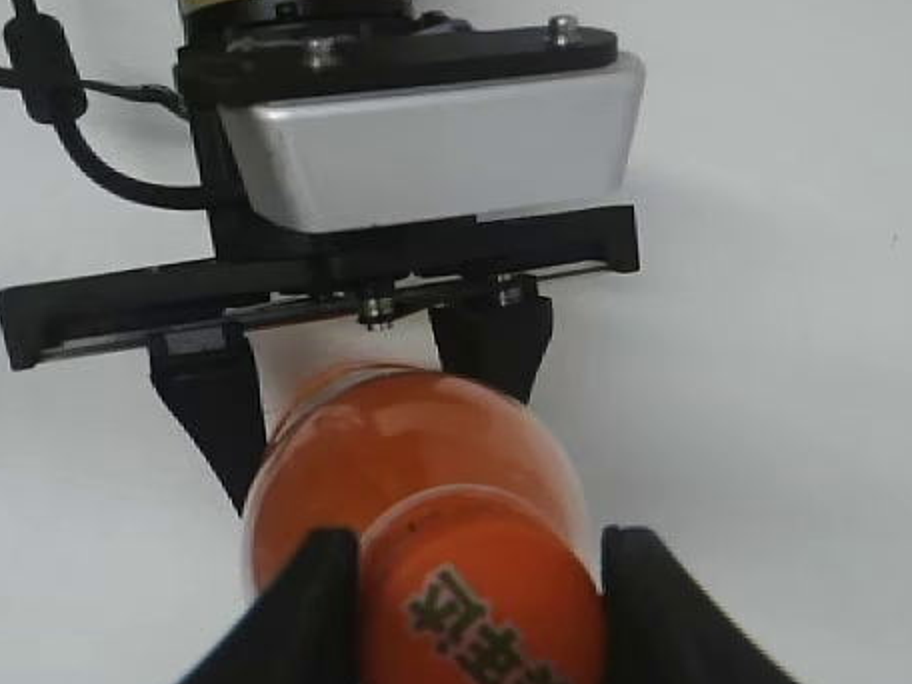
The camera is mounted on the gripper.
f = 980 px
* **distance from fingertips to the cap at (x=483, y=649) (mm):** 17
